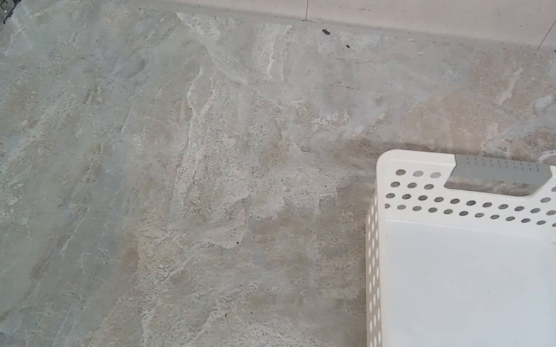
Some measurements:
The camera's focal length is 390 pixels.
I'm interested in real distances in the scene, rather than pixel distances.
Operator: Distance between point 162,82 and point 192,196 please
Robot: around 14.4 centimetres
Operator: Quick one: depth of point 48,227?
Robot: around 35.4 centimetres
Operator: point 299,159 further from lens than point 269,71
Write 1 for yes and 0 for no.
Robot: 0
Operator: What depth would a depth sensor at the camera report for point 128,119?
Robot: around 41.5 centimetres
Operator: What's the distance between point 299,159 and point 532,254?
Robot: around 23.5 centimetres
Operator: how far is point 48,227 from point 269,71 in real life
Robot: around 26.2 centimetres
